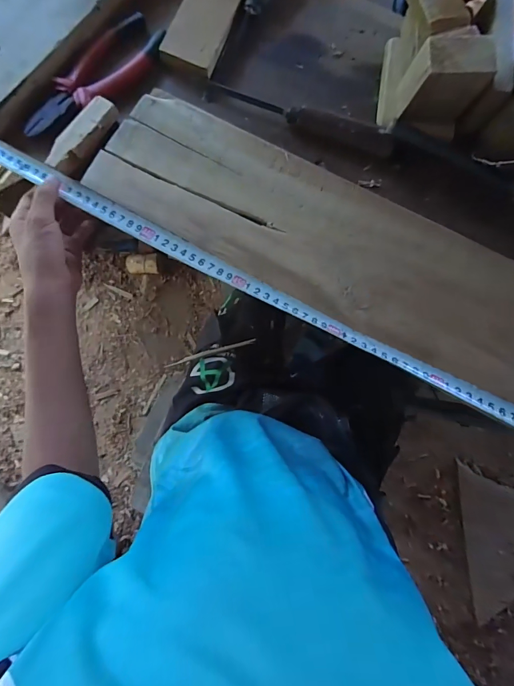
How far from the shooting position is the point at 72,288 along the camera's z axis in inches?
13.33

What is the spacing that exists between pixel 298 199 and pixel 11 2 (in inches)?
14.65

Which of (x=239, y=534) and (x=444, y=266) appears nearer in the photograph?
(x=239, y=534)

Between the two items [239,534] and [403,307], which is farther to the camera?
[403,307]

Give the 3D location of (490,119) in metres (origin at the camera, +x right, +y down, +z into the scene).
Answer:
(0.253, -0.244, 0.371)

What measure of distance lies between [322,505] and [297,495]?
2.6 centimetres

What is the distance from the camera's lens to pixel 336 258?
1.176 feet

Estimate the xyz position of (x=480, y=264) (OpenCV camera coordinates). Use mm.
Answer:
(225, -83, 364)

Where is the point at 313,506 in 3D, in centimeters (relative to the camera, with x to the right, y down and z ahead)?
(4.3, 12.2, 30.2)

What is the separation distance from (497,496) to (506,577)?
218 mm

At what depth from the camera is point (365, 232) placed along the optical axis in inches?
14.14

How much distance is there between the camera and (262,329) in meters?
0.584

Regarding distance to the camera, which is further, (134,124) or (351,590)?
(134,124)

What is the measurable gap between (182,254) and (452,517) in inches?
45.77

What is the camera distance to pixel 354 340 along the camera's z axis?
0.338 m

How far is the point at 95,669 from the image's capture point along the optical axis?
16.4 cm

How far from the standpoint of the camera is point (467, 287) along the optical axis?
0.363 m

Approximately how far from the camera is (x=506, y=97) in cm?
34.4

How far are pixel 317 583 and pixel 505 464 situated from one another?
1.216 meters

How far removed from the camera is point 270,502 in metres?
0.283

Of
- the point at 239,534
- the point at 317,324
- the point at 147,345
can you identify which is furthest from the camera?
the point at 147,345

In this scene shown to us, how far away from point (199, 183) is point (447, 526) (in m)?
1.189

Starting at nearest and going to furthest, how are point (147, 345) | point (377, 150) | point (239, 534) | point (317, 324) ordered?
point (239, 534)
point (317, 324)
point (377, 150)
point (147, 345)
